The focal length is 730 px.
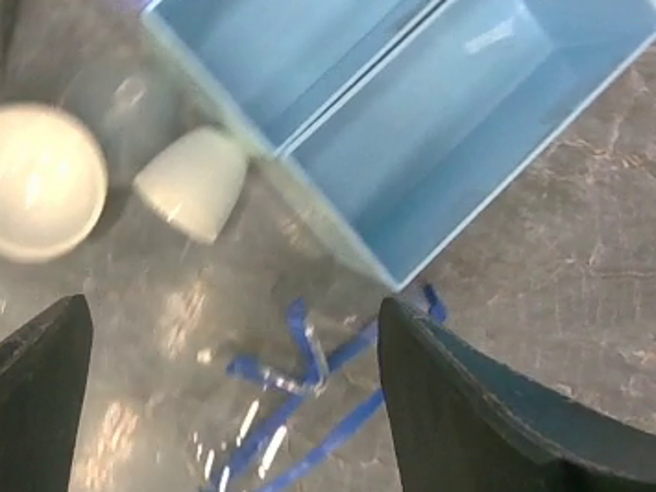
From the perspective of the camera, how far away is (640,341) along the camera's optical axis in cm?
41.9

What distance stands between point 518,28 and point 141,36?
19.1 centimetres

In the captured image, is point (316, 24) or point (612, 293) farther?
point (612, 293)

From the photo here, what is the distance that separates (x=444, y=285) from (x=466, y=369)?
10.95 inches

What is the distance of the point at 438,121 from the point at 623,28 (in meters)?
0.091

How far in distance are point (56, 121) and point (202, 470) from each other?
180 mm

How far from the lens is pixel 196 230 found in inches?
12.04

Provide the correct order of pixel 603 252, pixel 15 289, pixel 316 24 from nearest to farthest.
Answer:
pixel 15 289, pixel 316 24, pixel 603 252

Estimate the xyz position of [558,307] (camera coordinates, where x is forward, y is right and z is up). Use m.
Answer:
(0.403, 0.122, -0.032)

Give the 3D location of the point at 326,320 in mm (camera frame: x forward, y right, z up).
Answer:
(364, -2, -37)

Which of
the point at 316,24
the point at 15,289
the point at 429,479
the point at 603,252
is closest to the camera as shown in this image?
the point at 429,479

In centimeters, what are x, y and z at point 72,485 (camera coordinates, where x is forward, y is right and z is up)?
(33.3, -12.0, -11.3)

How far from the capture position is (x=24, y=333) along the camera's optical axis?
0.385 ft

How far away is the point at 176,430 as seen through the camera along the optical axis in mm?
346

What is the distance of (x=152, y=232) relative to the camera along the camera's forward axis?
334 millimetres

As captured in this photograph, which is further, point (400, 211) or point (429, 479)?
point (400, 211)

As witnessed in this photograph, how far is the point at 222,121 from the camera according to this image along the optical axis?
324 mm

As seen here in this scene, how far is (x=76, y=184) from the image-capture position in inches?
11.84

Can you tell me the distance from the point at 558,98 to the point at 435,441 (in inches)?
10.04

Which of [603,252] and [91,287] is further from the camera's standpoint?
[603,252]

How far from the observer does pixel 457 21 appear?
0.368 metres

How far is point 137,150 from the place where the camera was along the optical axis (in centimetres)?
32.8

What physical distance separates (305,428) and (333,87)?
0.171 meters
